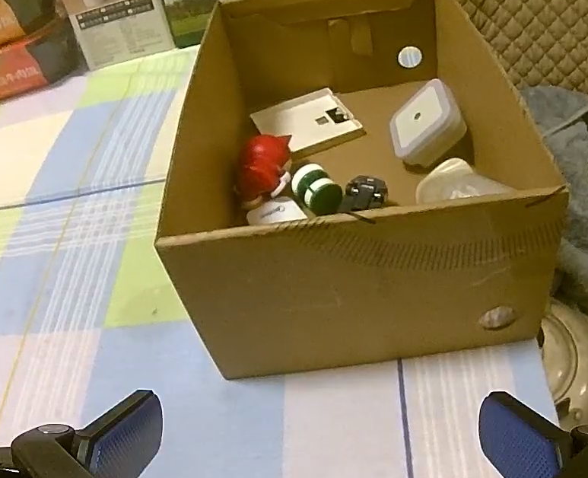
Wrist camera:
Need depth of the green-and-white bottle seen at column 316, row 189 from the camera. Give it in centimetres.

44.2 centimetres

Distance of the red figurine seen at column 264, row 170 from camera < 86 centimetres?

yep

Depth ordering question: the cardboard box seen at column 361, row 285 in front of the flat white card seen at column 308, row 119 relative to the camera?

yep

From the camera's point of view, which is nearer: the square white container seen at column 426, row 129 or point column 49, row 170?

the square white container seen at column 426, row 129

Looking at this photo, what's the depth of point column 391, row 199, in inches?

18.2 inches

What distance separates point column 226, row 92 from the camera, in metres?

0.507 metres

